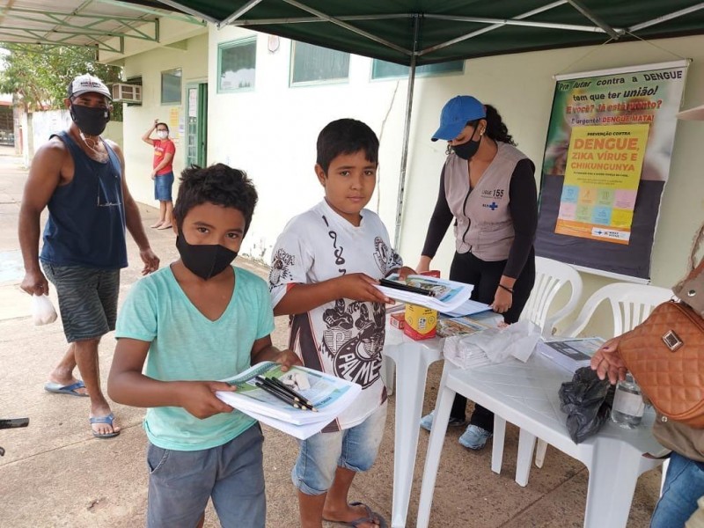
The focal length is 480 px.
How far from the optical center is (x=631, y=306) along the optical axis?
303cm

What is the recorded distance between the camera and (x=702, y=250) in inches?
113

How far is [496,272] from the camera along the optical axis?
102 inches

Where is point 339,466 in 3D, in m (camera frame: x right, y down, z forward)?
(-0.05, 0.80, 1.90)

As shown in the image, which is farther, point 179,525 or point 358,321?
point 358,321

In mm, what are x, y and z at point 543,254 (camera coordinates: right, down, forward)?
(1442, -70, 3617)

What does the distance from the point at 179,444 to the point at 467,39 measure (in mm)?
3282

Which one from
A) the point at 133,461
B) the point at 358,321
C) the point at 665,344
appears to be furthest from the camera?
the point at 133,461

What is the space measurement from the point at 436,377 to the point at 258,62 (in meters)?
4.87

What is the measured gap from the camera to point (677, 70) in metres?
2.84

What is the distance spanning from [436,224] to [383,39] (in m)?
1.64

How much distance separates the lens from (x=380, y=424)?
179 centimetres

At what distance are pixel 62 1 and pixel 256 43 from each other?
3325mm

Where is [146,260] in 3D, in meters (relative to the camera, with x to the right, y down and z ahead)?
(-1.21, -0.02, 2.82)

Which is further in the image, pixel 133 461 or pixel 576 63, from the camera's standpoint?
pixel 576 63

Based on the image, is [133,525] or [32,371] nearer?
[133,525]

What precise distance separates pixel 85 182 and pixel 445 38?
2.69 m

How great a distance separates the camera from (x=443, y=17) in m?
3.11

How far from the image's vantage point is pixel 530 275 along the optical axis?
104 inches

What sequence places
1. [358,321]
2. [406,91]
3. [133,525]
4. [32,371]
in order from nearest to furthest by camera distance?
[358,321]
[133,525]
[32,371]
[406,91]

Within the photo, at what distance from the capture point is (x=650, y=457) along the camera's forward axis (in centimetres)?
137

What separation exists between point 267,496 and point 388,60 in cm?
335

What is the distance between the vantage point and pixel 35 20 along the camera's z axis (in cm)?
837
